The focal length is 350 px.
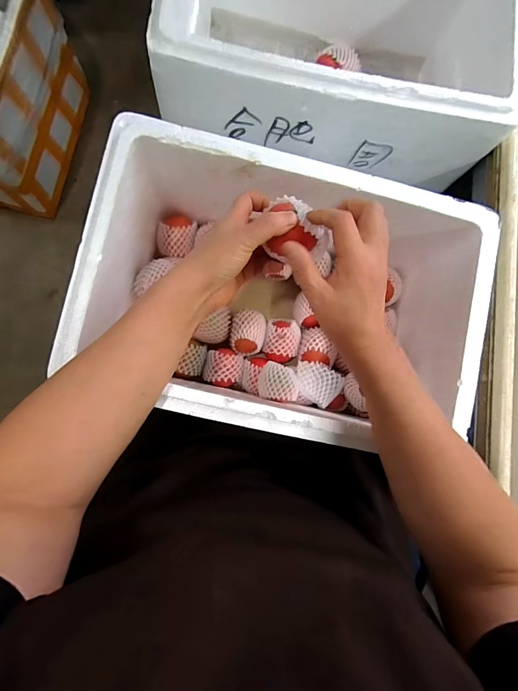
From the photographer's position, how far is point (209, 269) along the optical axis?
326 millimetres

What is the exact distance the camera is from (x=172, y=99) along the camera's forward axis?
0.445 m

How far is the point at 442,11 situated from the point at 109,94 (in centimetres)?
114.4

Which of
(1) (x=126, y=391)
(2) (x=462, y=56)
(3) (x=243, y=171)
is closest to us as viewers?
(1) (x=126, y=391)

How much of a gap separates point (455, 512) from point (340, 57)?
0.679 m

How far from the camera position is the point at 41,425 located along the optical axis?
267 millimetres

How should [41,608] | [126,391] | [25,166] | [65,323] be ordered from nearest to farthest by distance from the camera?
[41,608]
[126,391]
[65,323]
[25,166]

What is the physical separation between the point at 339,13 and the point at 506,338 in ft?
1.985

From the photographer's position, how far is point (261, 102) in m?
0.431

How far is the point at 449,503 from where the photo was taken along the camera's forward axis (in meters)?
0.294

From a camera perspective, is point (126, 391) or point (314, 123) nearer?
point (126, 391)

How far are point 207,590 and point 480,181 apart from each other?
1.945 ft

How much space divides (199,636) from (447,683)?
0.130 meters

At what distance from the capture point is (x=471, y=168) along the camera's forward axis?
0.511 metres

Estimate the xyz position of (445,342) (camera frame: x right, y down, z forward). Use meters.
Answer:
(0.218, -0.004, 0.410)

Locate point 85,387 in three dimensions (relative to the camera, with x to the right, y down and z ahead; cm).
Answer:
(-14.1, 3.4, 28.2)

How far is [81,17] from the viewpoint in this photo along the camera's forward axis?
1.290m

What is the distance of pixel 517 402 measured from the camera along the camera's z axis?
0.461 metres

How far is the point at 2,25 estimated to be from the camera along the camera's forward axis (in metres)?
0.828

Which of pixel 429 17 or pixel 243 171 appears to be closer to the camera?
pixel 243 171

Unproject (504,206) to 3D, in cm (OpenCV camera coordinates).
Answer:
(31.5, -17.9, 44.8)

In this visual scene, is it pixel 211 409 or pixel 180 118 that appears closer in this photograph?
pixel 211 409

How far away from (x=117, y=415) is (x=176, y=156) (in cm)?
29.1
